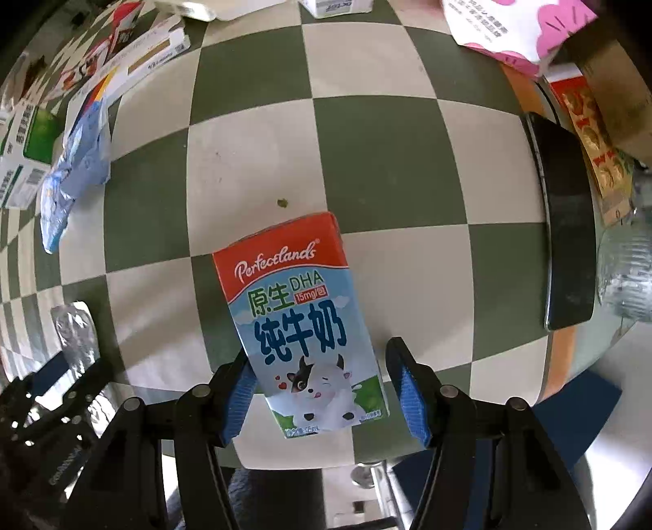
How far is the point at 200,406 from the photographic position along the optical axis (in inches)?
2.59

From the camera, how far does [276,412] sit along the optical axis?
100 mm

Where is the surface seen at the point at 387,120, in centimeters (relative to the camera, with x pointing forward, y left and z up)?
(11.2, -3.3, 8.2)

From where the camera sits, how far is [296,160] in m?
0.112

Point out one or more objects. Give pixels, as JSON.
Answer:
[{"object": "black bin", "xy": [567, 220]}]

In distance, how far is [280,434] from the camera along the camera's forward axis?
0.410 feet

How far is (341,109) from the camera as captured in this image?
0.363 ft

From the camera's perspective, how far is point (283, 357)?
3.79 inches

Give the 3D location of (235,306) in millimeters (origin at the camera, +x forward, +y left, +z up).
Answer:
(95, 35, -12)

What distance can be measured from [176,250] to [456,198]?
0.487 ft

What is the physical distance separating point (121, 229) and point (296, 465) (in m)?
0.182

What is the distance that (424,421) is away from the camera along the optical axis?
6.5 centimetres

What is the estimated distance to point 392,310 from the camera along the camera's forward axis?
4.67 inches

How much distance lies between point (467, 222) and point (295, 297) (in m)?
0.097

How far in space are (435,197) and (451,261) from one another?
0.033m
